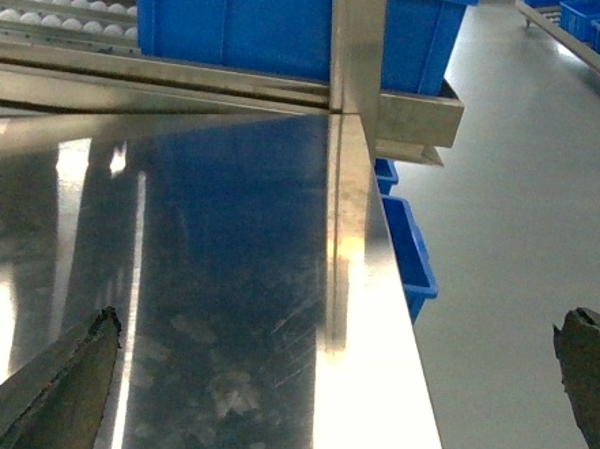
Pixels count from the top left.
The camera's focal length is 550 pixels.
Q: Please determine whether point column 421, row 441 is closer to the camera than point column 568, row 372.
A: no
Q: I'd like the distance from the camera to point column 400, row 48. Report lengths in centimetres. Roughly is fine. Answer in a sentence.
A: I'd estimate 77 centimeters.
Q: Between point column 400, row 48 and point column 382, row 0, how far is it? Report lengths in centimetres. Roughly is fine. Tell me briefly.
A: Just about 13 centimeters.
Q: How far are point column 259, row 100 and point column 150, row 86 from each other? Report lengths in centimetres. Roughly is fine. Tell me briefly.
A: roughly 16 centimeters
